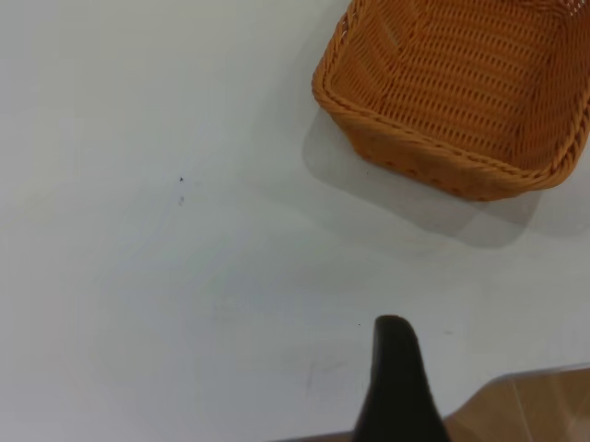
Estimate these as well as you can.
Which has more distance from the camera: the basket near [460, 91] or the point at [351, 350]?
The basket near [460, 91].
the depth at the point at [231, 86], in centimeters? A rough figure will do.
About 54 cm.
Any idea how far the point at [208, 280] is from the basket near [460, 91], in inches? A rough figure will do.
About 11 in.
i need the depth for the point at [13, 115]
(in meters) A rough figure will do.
About 0.54 m.
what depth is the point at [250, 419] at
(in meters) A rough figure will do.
About 0.40 m.
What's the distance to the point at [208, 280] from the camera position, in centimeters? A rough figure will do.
About 45 cm.
